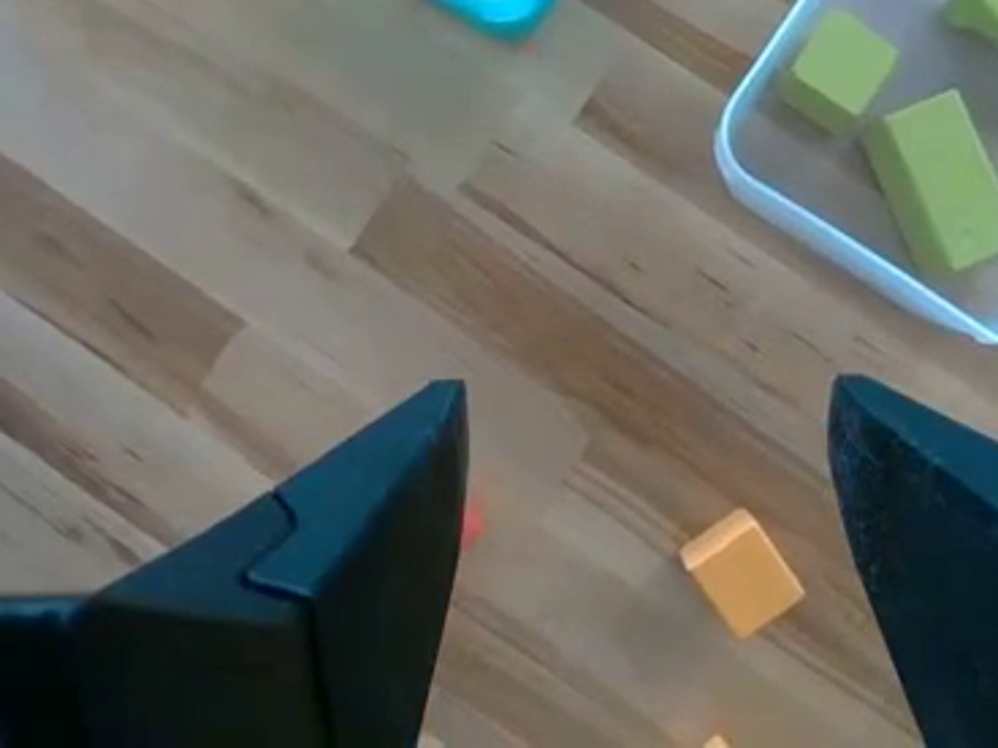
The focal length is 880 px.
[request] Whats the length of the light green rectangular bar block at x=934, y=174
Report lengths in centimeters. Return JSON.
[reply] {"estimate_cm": 6.0}
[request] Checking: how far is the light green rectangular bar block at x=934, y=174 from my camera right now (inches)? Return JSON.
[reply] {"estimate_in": 12.3}
